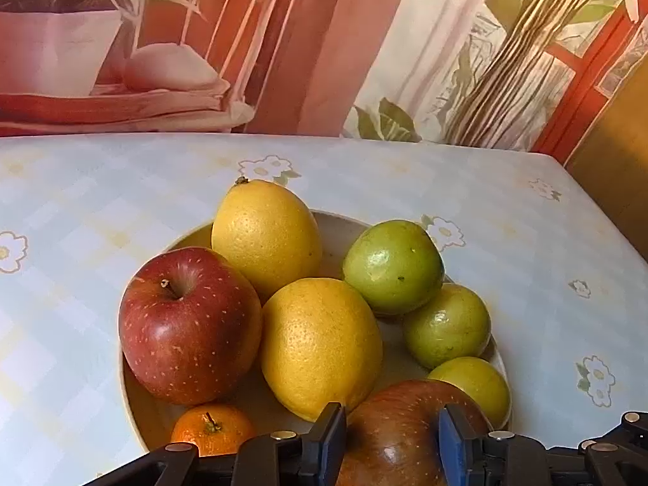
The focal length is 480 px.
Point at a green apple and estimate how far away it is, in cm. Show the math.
Position in the image: (393, 264)
Opposite edges: (362, 232), (427, 300)
Size in the image = √((427 − 362)² + (300 − 232)²) = 94 px
Physical size ≈ 4.4 cm
Depth = focal length × physical size ÷ size in the image = 480 × 4.4 ÷ 94 = 22.5 cm
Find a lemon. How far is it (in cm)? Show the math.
Position in the image: (319, 356)
Opposite edges: (260, 365), (377, 327)
Size in the image = √((377 − 260)² + (365 − 327)²) = 123 px
Physical size ≈ 5.1 cm
Depth = focal length × physical size ÷ size in the image = 480 × 5.1 ÷ 123 = 19.9 cm
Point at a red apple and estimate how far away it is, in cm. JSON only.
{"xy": [189, 310], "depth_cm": 16.2}
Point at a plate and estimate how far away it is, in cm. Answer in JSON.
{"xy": [153, 418], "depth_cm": 16.9}
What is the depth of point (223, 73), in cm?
38.5
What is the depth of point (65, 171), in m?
0.251
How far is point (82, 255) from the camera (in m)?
0.222
